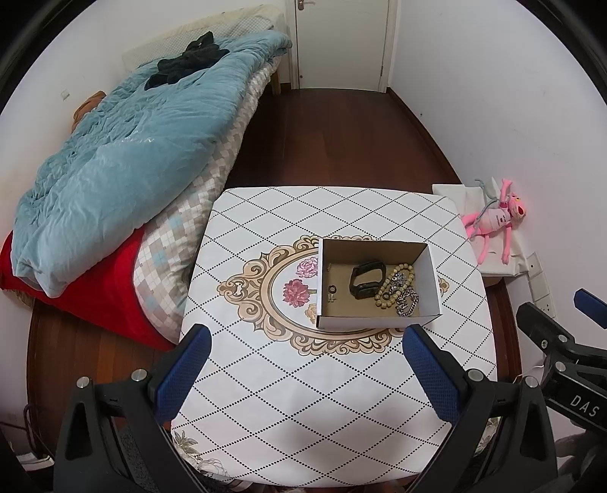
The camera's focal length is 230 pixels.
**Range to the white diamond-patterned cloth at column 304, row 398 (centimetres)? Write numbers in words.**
thirty centimetres

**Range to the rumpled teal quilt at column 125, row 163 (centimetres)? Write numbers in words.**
thirty-four centimetres

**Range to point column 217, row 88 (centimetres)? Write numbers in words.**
fifty-six centimetres

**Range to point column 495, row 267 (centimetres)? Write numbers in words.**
sixty-five centimetres

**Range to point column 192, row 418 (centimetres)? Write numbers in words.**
twenty-seven centimetres

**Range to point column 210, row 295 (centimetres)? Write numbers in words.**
thirty-eight centimetres

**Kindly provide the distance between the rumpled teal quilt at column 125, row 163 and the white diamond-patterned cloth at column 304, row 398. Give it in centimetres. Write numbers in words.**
fifty-four centimetres

